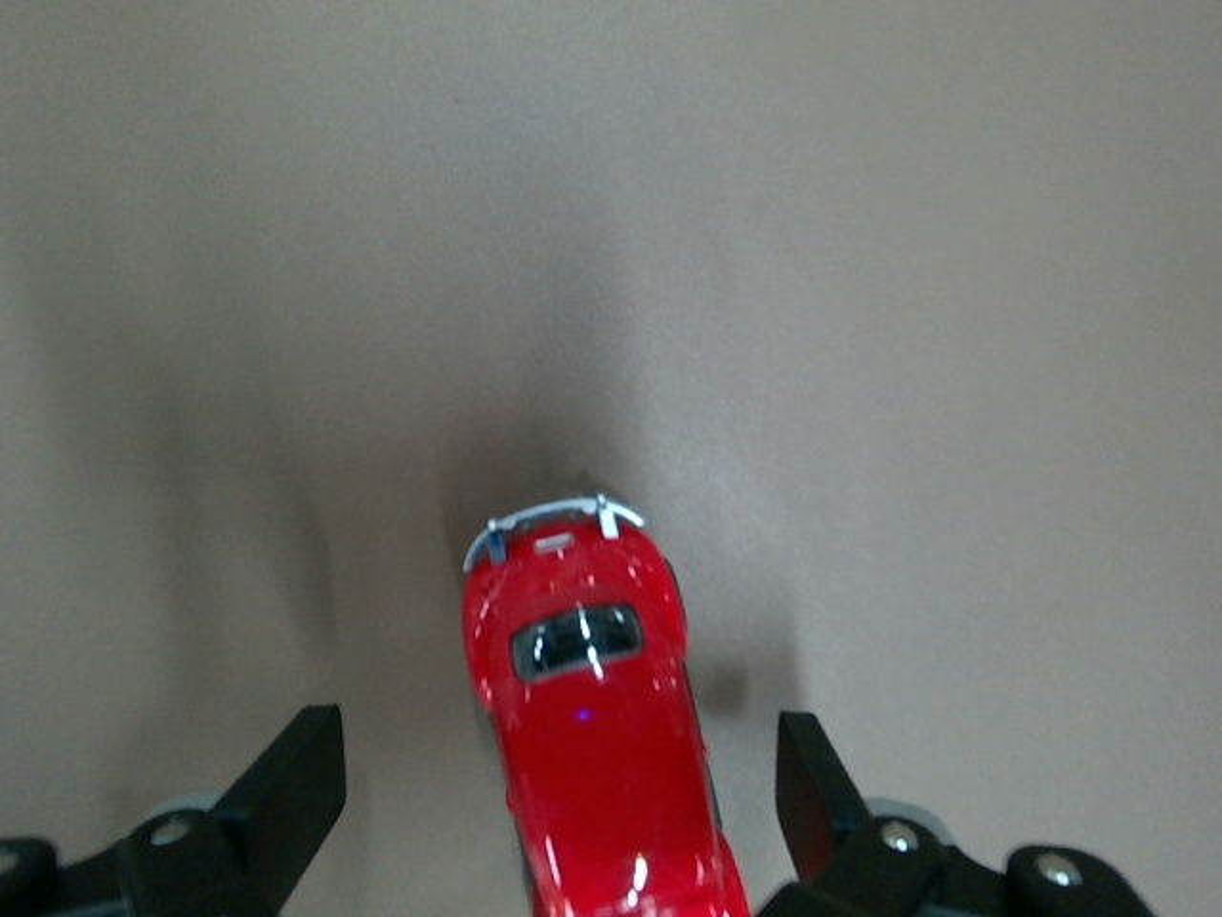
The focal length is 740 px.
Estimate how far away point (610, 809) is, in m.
0.135
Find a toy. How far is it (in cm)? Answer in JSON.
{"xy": [575, 625], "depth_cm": 13.9}
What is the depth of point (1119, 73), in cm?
18.5
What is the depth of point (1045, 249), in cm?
18.3
